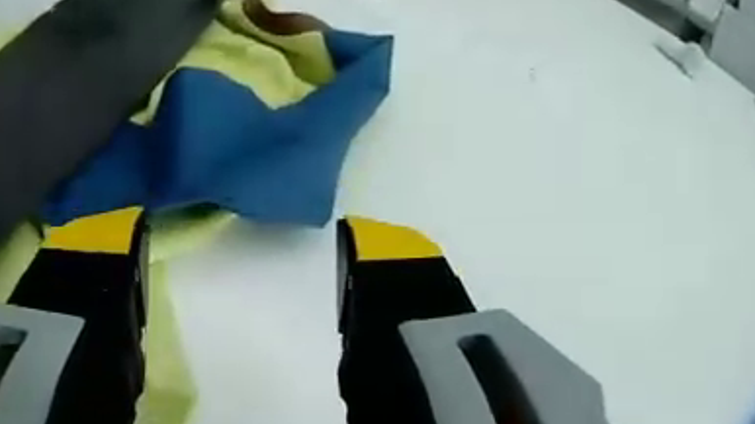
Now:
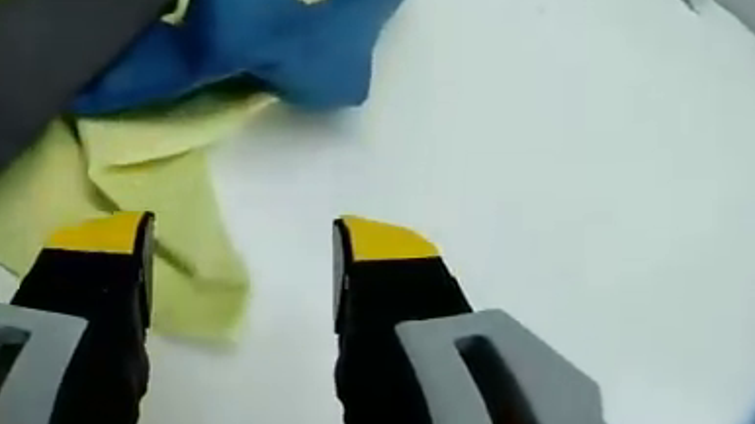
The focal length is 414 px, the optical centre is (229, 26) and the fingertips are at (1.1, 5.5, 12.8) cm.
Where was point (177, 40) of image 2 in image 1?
[143, 149]
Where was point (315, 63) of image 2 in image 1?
[281, 183]
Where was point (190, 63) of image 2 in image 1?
[153, 181]
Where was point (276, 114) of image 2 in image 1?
[241, 228]
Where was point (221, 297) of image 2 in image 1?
[170, 406]
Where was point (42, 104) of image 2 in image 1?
[11, 199]
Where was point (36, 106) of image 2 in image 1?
[6, 200]
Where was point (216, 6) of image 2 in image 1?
[182, 124]
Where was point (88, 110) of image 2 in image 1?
[52, 219]
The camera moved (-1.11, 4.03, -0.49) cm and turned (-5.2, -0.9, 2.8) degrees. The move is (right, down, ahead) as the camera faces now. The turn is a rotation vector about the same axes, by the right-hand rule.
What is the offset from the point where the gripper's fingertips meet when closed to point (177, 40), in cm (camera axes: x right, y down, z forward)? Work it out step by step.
In image 1: (143, 149)
Lens distortion: too large to triangulate
Depth ≈ 22.5 cm
Right of the camera = (x - centre x) * depth / focal length = (177 - 229) * 22.5 / 414 = -2.8 cm
Down from the camera = (y - centre y) * depth / focal length = (40 - 26) * 22.5 / 414 = 0.8 cm
Offset = (right, down, depth) - fingertips = (-2.8, 0.8, 22.5) - (1.1, 5.5, 12.8) = (-3.9, -4.7, 9.7) cm
Is that point where the fingertips would close? no
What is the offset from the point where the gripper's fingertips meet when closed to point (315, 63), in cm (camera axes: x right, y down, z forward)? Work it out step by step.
In image 1: (281, 183)
Lens distortion: too large to triangulate
Depth ≈ 19.3 cm
Right of the camera = (x - centre x) * depth / focal length = (315 - 229) * 19.3 / 414 = 4.0 cm
Down from the camera = (y - centre y) * depth / focal length = (63 - 26) * 19.3 / 414 = 1.7 cm
Offset = (right, down, depth) - fingertips = (4.0, 1.7, 19.3) - (1.1, 5.5, 12.8) = (2.9, -3.8, 6.5) cm
Is that point where the fingertips would close? no
